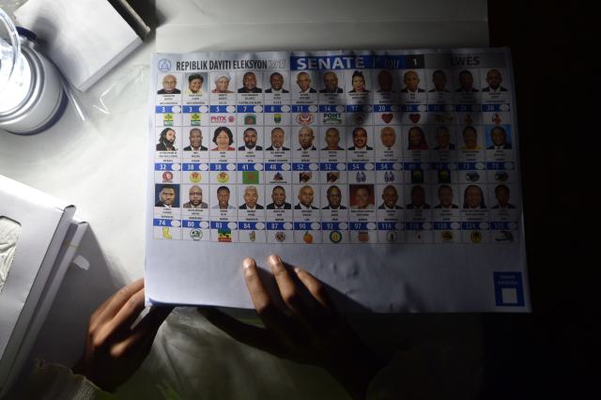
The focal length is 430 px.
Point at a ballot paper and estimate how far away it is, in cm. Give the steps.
Location: (337, 177)
Opposite edges: (148, 163), (520, 189)
Apparent span = √((520 − 148)² + (189 − 163)²) = 373 px
Actual span ≈ 39.5 cm
Distance from the camera = focal length × actual span ÷ apparent span = 430 × 39.5 ÷ 373 = 45.5 cm
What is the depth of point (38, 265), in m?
0.42
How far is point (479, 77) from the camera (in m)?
0.46
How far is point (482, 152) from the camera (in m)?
0.46
